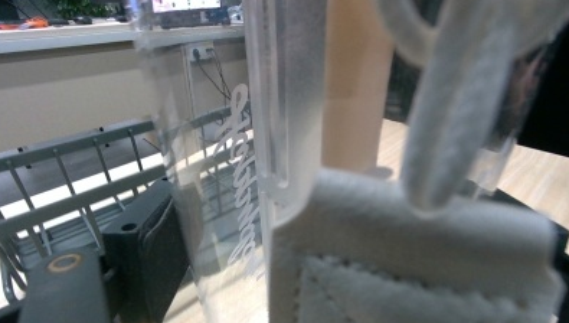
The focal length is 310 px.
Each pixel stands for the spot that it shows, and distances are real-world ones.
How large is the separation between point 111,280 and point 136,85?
160.7 cm

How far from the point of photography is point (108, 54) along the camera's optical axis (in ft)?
4.498

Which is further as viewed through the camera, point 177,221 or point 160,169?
point 160,169

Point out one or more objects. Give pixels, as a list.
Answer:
- clear cup (222,134)
- soft white strap (447,134)

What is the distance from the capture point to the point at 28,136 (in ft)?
4.233

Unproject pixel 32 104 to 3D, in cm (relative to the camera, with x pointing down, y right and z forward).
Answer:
(-22.9, -101.2, 126.3)

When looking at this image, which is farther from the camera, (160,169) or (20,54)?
(20,54)

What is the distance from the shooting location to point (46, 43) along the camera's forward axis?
1.216m

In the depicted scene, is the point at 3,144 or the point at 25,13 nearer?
the point at 3,144

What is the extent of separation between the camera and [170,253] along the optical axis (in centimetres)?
8.9

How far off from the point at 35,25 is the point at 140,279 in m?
1.626

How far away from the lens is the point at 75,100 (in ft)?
4.436

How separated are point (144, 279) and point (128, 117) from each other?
5.329 feet

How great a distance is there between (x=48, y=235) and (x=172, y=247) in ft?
0.744

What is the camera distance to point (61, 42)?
124.2cm

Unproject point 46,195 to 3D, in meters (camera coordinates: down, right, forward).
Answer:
(0.038, -0.268, 0.354)

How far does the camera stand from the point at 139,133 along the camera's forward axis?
27.2cm

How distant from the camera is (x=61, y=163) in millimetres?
241
